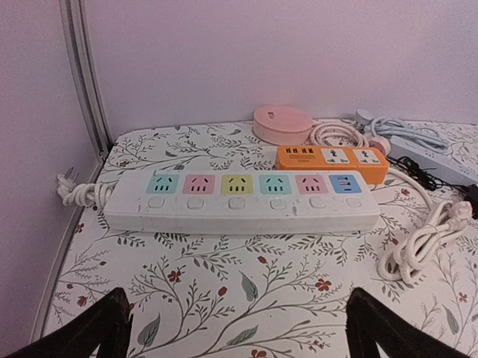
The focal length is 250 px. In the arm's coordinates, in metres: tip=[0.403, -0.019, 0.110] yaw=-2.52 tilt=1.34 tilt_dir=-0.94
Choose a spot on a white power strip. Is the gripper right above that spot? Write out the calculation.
White power strip: at (228, 201)
Going straight down, the gripper lands: below the image
Error right in the image ≈ -0.011 m
Error up in the image ≈ 0.147 m
Image right, in the arm's axes = (cos(yaw), sin(yaw)) = (cos(-2.52), sin(-2.52)) = (-0.813, -0.582)
Image up, in the arm's axes = (-sin(yaw), cos(yaw)) = (0.582, -0.813)
Move = error right × image right + error up × image up = -0.011 × (-0.813, -0.582) + 0.147 × (0.582, -0.813) = (0.094, -0.113) m
Target = tip + move = (0.403, -0.019) + (0.094, -0.113) = (0.497, -0.132) m
Distance to move = √(0.094² + (-0.113)²) = 0.147 m
Lined up (within 0.02 m)? 0.147 ≥ 0.02, so no
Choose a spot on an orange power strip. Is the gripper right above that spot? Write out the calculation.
Orange power strip: at (367, 160)
Going straight down, the gripper lands: below the image
Error right in the image ≈ 0.175 m
Error up in the image ≈ 0.222 m
Image right, in the arm's axes = (cos(yaw), sin(yaw)) = (cos(-2.52), sin(-2.52)) = (-0.813, -0.582)
Image up, in the arm's axes = (-sin(yaw), cos(yaw)) = (0.582, -0.813)
Move = error right × image right + error up × image up = 0.175 × (-0.813, -0.582) + 0.222 × (0.582, -0.813) = (-0.013, -0.282) m
Target = tip + move = (0.403, -0.019) + (-0.013, -0.282) = (0.390, -0.301) m
Distance to move = √((-0.013)² + (-0.282)²) = 0.282 m
Lined up (within 0.02 m)? 0.282 ≥ 0.02, so no
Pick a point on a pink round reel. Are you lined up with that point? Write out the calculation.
Pink round reel: at (279, 124)
Going straight down, the gripper lands: below the image
Error right in the image ≈ 0.064 m
Error up in the image ≈ 0.322 m
Image right, in the arm's axes = (cos(yaw), sin(yaw)) = (cos(-2.52), sin(-2.52)) = (-0.813, -0.582)
Image up, in the arm's axes = (-sin(yaw), cos(yaw)) = (0.582, -0.813)
Move = error right × image right + error up × image up = 0.064 × (-0.813, -0.582) + 0.322 × (0.582, -0.813) = (0.135, -0.299) m
Target = tip + move = (0.403, -0.019) + (0.135, -0.299) = (0.538, -0.318) m
Distance to move = √(0.135² + (-0.299)²) = 0.328 m
Lined up (within 0.02 m)? 0.328 ≥ 0.02, so no
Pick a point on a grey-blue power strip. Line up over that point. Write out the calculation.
Grey-blue power strip: at (441, 165)
Going straight down, the gripper lands: below the image
Error right in the image ≈ 0.319 m
Error up in the image ≈ 0.218 m
Image right, in the arm's axes = (cos(yaw), sin(yaw)) = (cos(-2.52), sin(-2.52)) = (-0.813, -0.582)
Image up, in the arm's axes = (-sin(yaw), cos(yaw)) = (0.582, -0.813)
Move = error right × image right + error up × image up = 0.319 × (-0.813, -0.582) + 0.218 × (0.582, -0.813) = (-0.132, -0.363) m
Target = tip + move = (0.403, -0.019) + (-0.132, -0.363) = (0.271, -0.382) m
Distance to move = √((-0.132)² + (-0.363)²) = 0.386 m
Already lined up (within 0.02 m)? 0.386 ≥ 0.02, so no
